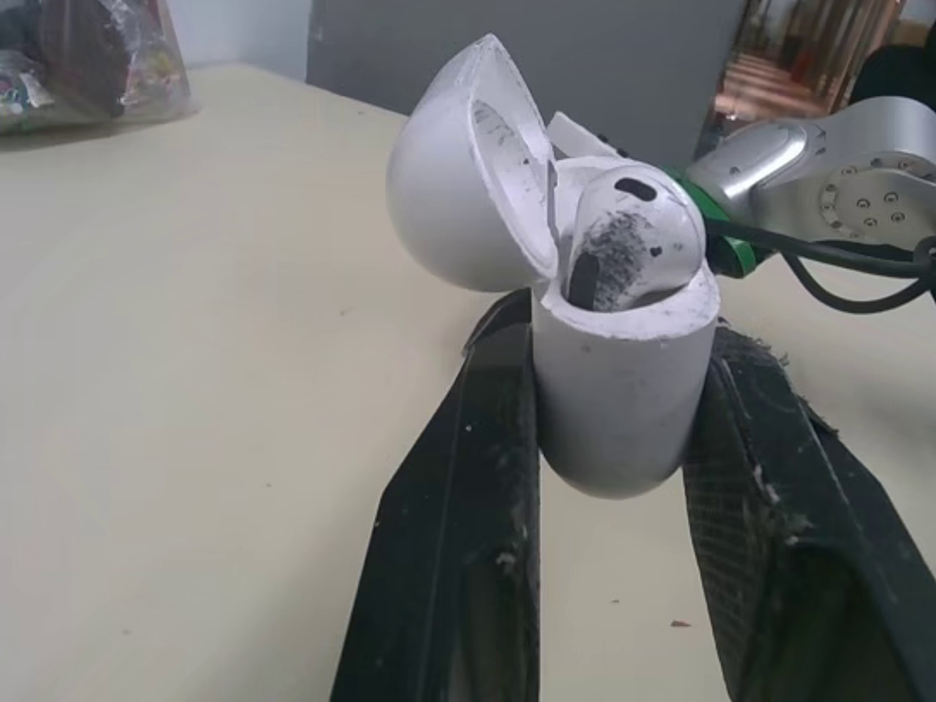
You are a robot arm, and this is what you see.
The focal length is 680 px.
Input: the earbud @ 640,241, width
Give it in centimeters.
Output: 1.4 centimetres.
